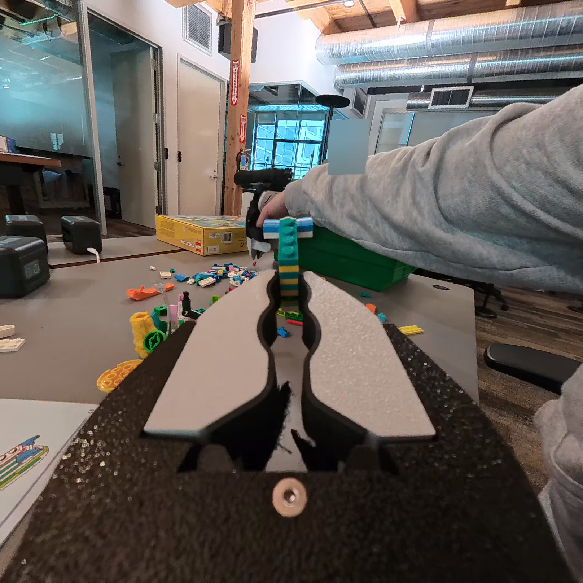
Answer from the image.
Question: Which object, the upright teal brick column near (288,249) or the spot at (359,222), has more distance to the camera?
Answer: The spot at (359,222), it's more distant.

Question: Tell me the distance between the camera and the spot at (53,478). In cm, please.
Answer: Approximately 5 centimeters.

Question: Between the spot at (25,25) and the spot at (11,494), what's closest to the camera?
Answer: I'd say the spot at (11,494).

Question: What is the depth value of the spot at (360,13)? In cm, please.
Answer: Around 441 centimeters.

Question: Would you say the spot at (157,5) is behind the spot at (498,305), depth-wise, from the camera's view? (Y/N)
Answer: Y

Question: How much distance lies between the upright teal brick column near (288,249) and the spot at (359,222), point to point? In cm, please.
Answer: About 33 centimeters, straight-line.

Question: Find the real distance, not the image one, between the spot at (498,305) and the spot at (360,13). In cm, please.
Answer: roughly 462 centimeters

